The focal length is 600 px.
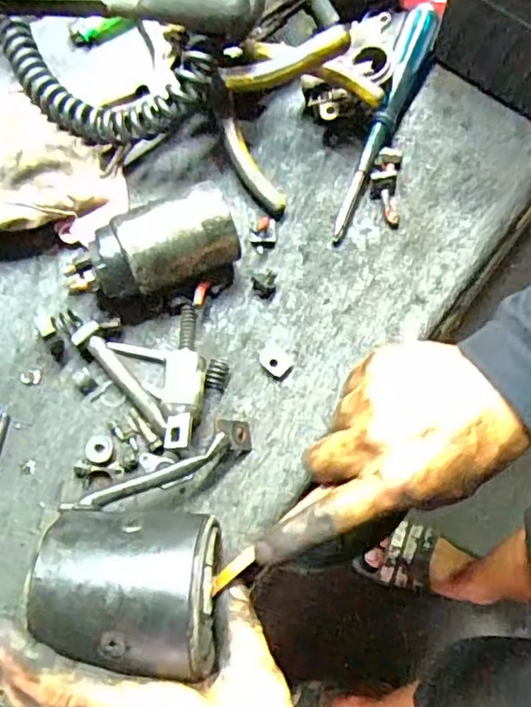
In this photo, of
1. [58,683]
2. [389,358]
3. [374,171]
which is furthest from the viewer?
[374,171]

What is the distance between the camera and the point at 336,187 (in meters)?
0.44

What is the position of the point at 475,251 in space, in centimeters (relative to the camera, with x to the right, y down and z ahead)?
(15.0, -7.3, 42.7)

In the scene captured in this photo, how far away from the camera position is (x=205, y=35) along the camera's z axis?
14.74 inches

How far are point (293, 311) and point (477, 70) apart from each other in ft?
0.78

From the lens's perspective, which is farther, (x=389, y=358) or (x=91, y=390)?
(x=91, y=390)

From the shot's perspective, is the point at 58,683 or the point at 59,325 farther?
the point at 59,325

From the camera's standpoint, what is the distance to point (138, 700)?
0.28 metres

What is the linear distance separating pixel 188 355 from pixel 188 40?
204 mm

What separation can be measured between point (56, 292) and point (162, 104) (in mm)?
142

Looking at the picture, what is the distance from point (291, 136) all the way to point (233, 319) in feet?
0.50

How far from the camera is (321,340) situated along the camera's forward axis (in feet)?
1.34

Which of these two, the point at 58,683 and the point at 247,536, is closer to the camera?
the point at 58,683

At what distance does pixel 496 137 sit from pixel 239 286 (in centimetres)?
23.2

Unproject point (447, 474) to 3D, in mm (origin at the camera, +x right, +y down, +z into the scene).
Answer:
(95, 63, 314)

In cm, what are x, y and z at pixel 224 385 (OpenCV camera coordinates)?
(-2.7, 2.1, 40.0)

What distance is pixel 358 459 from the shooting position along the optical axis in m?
0.33

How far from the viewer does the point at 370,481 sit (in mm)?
316

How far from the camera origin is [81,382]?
0.39 metres

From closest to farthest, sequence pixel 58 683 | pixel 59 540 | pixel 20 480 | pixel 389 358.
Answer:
pixel 58 683
pixel 59 540
pixel 389 358
pixel 20 480

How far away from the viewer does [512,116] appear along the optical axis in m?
0.46

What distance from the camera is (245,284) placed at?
419 mm

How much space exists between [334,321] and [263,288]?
55 millimetres
